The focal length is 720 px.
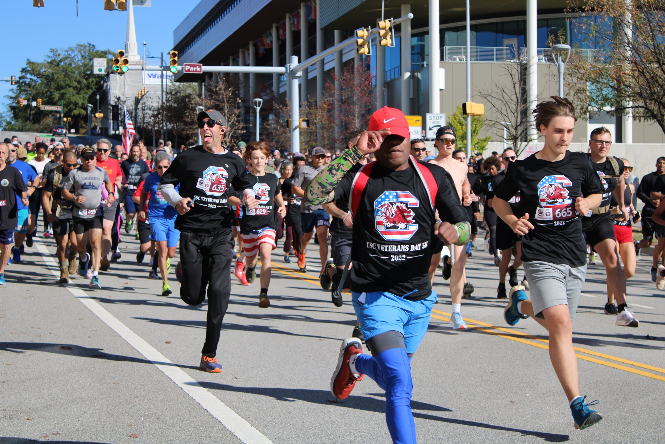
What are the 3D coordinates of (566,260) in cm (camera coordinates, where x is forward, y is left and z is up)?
(505, -163, -27)

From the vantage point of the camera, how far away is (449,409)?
5.17m

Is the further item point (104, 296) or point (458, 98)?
point (458, 98)

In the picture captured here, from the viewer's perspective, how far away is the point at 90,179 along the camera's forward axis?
11.2 metres

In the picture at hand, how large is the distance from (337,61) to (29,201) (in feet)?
118

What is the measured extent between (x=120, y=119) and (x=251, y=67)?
49.3 meters

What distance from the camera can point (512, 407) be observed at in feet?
17.0

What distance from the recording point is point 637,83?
1852cm

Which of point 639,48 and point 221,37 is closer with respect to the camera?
point 639,48

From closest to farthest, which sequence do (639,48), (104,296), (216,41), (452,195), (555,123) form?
(452,195) → (555,123) → (104,296) → (639,48) → (216,41)

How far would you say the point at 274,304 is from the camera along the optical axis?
32.8 ft

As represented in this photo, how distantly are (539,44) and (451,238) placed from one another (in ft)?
142

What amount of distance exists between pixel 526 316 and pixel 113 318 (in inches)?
197

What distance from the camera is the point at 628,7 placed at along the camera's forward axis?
58.5 feet

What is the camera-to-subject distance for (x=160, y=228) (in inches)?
427

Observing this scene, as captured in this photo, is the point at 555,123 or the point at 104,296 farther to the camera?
the point at 104,296

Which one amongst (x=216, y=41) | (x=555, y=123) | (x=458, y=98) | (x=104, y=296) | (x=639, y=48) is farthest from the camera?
(x=216, y=41)

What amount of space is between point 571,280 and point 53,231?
9.18 m

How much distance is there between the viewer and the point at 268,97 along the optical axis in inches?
2544

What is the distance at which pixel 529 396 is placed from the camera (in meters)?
5.48

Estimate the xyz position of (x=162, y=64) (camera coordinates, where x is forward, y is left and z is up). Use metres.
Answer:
(73.94, 17.32, 16.06)

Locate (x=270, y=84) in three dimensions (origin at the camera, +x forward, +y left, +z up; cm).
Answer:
(6956, 591, 1320)

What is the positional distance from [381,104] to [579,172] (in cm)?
3982
